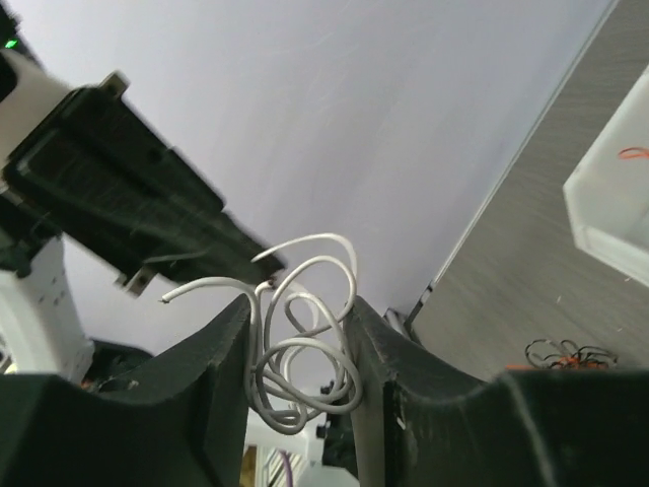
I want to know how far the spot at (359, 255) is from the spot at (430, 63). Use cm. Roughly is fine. 32 cm.
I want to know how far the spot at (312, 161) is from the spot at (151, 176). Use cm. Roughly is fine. 50 cm.
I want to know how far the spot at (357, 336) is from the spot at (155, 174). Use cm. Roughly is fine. 14 cm.
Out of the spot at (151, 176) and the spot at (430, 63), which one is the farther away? The spot at (430, 63).
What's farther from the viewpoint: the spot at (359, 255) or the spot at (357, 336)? The spot at (359, 255).
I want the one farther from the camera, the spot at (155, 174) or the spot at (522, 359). The spot at (522, 359).
